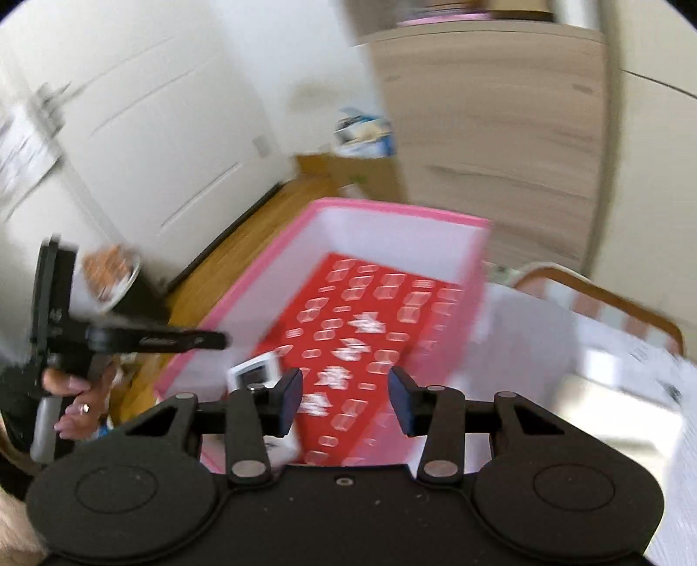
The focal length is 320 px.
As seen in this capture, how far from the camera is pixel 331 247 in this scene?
0.42 meters

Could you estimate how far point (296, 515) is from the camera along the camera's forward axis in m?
0.04

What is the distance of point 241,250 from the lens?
123.5 cm

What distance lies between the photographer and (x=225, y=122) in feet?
3.85

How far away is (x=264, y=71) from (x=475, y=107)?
1.07m

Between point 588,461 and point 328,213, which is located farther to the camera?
point 328,213

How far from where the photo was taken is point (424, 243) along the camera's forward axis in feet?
1.08

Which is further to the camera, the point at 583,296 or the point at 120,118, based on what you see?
the point at 120,118

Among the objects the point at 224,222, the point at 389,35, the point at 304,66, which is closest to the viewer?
the point at 389,35

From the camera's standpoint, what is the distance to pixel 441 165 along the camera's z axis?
24.21 inches

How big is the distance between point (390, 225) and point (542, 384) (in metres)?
0.23

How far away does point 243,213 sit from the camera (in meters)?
1.39

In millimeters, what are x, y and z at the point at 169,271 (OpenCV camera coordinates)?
(-715, -121, 1197)

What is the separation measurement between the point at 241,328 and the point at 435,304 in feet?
0.68

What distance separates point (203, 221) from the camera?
1.26m

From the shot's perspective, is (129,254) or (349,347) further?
(129,254)

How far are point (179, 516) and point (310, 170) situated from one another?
1591 mm

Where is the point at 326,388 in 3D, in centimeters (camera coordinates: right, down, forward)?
(-1.7, 8.6, 31.0)

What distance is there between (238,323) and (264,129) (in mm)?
1319

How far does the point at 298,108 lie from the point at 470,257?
50.24 inches

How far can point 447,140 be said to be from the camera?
1.831 ft

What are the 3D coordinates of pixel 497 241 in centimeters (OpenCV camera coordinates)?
(34.6, -13.4, 66.4)

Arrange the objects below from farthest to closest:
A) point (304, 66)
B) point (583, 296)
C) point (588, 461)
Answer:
point (304, 66), point (583, 296), point (588, 461)
